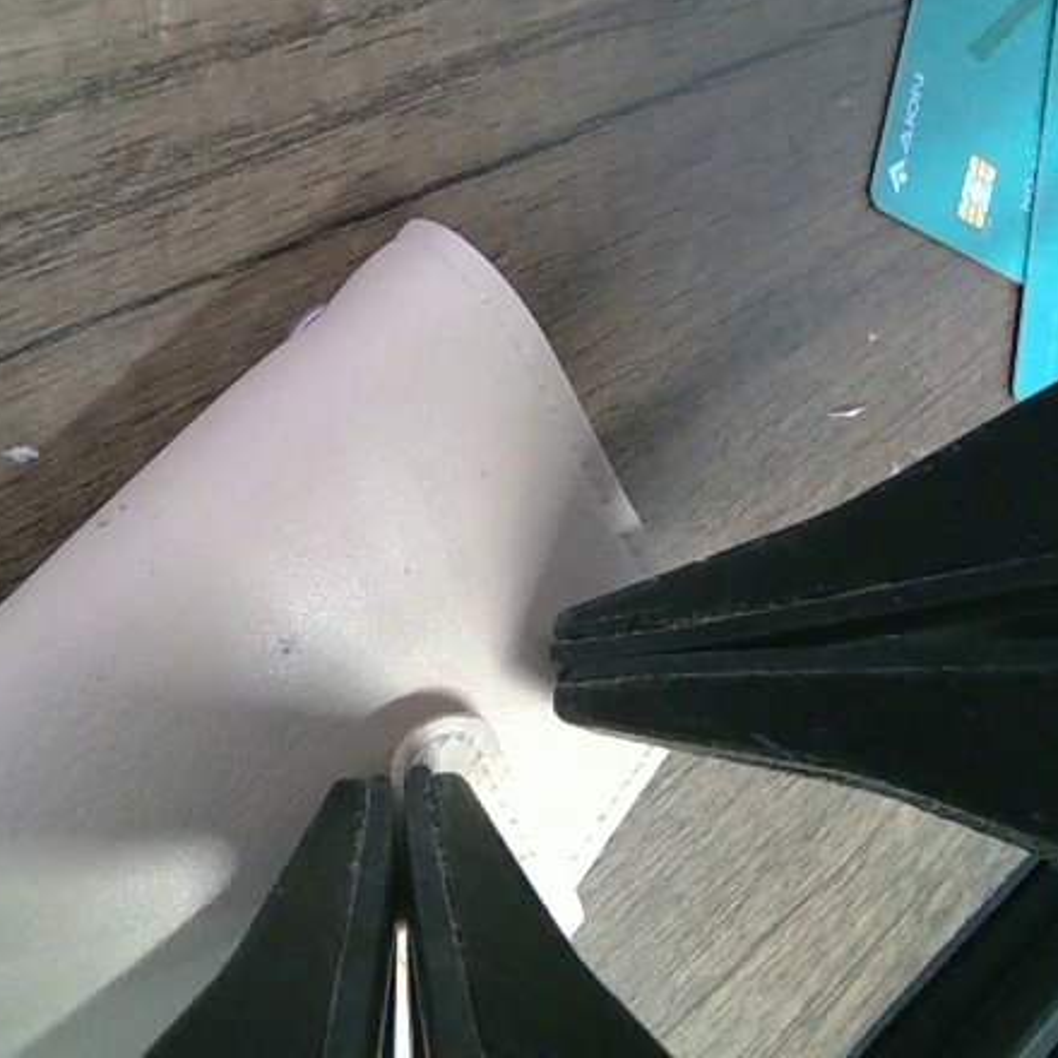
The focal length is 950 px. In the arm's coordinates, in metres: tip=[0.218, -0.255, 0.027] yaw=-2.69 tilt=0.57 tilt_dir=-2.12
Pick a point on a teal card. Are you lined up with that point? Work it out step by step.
Teal card: at (953, 174)
Going straight down, the gripper lands at: (316, 757)
Error right in the picture ≈ 0.116 m
Error up in the picture ≈ 0.077 m
Picture right, in the arm's axes = (cos(yaw), sin(yaw)) = (cos(-2.69), sin(-2.69)) = (-0.900, -0.436)
Picture up, in the arm's axes = (-sin(yaw), cos(yaw)) = (0.436, -0.900)
Move = error right × picture right + error up × picture up = 0.116 × (-0.900, -0.436) + 0.077 × (0.436, -0.900) = (-0.071, -0.120) m
New position = tip + move = (0.218, -0.255) + (-0.071, -0.120) = (0.147, -0.375) m
Length of the move = √((-0.071)² + (-0.120)²) = 0.139 m
Lined up (within 0.02 m)? 0.139 ≥ 0.02, so no
